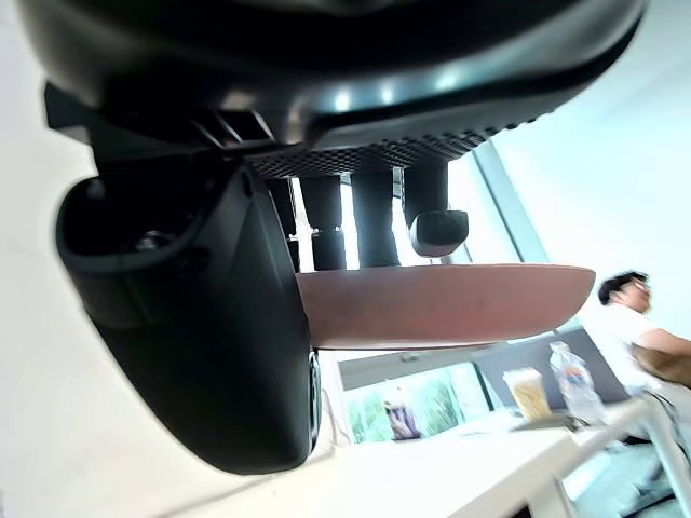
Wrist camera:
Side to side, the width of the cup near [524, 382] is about 7.4 cm.
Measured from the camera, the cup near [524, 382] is 78.3 cm away.
